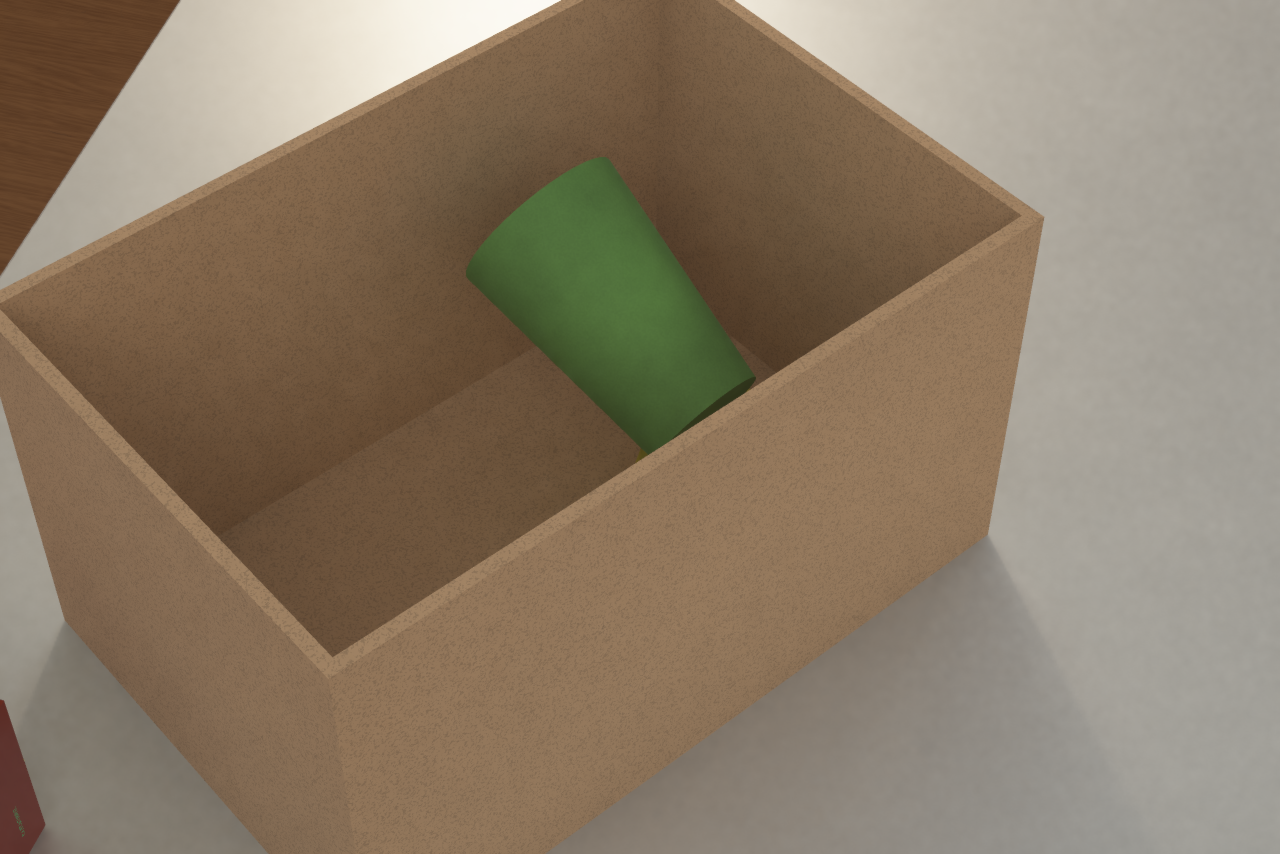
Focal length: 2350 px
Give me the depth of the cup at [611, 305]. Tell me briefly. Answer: Approximately 841 mm.
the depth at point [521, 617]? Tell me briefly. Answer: 724 mm, roughly.
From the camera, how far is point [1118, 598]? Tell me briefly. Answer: 908 mm, roughly.
